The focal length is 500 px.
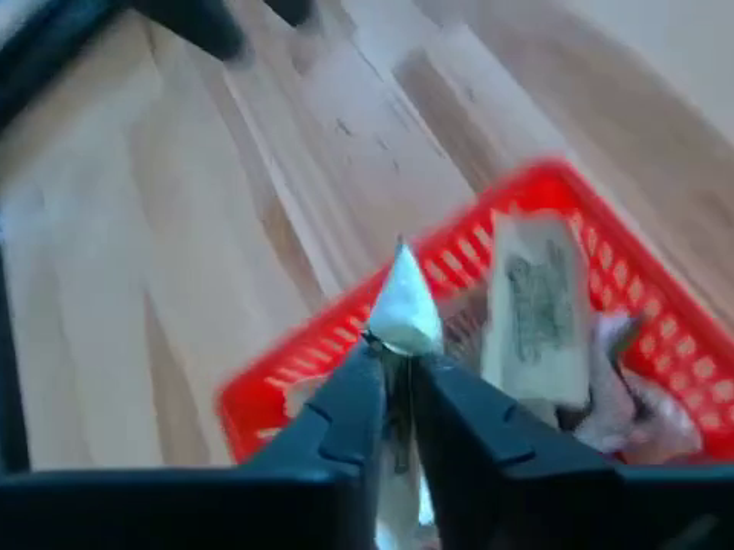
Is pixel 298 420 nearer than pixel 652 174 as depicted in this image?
Yes

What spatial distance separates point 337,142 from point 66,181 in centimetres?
24.4

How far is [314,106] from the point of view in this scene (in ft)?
0.950

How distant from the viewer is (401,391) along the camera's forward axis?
0.328 feet

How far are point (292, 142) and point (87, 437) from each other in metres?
0.218

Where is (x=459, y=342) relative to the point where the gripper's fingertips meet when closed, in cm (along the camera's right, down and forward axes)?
(2.5, 0.6, 7.0)

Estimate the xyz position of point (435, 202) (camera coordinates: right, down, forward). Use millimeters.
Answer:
(33, -35, 239)

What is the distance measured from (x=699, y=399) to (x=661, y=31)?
0.520ft

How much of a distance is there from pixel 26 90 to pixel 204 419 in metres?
0.369

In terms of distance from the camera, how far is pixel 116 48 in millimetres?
400

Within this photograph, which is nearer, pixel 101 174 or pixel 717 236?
pixel 717 236

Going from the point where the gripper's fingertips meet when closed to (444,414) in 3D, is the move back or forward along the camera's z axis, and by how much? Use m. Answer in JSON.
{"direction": "back", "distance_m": 0.031}

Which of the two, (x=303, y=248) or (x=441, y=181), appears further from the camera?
(x=303, y=248)

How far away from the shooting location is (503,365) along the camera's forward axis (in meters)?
0.160

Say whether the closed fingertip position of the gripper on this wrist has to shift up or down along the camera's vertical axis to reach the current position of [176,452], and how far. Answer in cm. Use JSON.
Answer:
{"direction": "down", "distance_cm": 7.8}

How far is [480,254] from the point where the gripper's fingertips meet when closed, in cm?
8.2

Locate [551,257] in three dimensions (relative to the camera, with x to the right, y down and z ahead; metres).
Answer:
(0.061, -0.006, 0.164)

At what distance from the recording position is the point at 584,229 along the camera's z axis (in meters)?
0.163

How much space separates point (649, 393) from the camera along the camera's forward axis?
165 millimetres

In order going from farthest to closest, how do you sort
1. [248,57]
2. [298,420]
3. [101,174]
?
[101,174] → [248,57] → [298,420]

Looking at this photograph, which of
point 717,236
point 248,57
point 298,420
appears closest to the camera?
point 298,420

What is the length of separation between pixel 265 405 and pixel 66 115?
353mm

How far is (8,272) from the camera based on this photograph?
38.3cm

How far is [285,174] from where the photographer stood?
285 mm

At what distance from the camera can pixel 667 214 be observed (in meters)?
0.194

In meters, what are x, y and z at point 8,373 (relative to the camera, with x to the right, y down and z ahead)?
(-0.259, 0.071, 0.348)

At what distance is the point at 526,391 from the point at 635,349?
0.144ft
